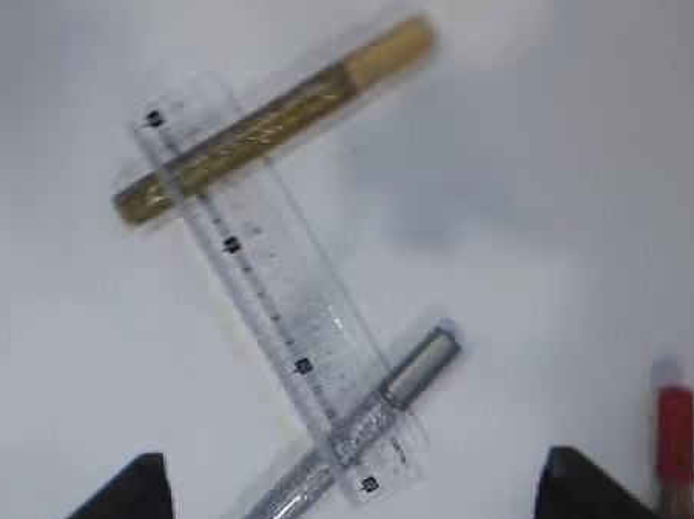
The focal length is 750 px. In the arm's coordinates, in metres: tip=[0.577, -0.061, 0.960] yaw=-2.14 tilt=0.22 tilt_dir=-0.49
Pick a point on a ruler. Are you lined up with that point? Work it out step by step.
Ruler: at (282, 287)
Where the gripper would land: (351, 288)
Error right in the image ≈ -0.026 m
Error up in the image ≈ 0.001 m
Image right, in the arm's axes = (cos(yaw), sin(yaw)) = (cos(-2.14), sin(-2.14)) = (-0.539, -0.842)
Image up, in the arm's axes = (-sin(yaw), cos(yaw)) = (0.842, -0.539)
Move = error right * image right + error up * image up = -0.026 * (-0.539, -0.842) + 0.001 * (0.842, -0.539) = (0.015, 0.021) m
Target = tip + move = (0.577, -0.061) + (0.015, 0.021) = (0.592, -0.040) m
Length of the move = sqrt(0.015^2 + 0.021^2) = 0.026 m
Lined up (within 0.02 m)? 0.026 >= 0.02, so no
